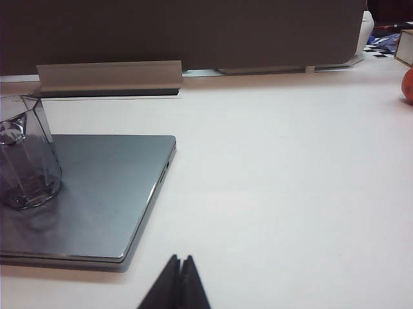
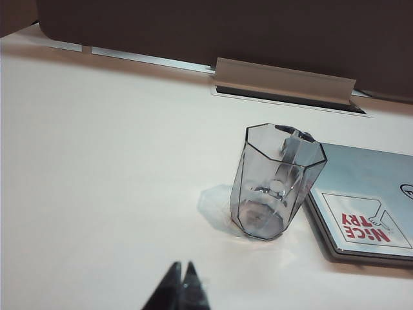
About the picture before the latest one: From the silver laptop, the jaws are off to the right as seen in the photo.
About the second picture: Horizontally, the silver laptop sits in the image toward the right.
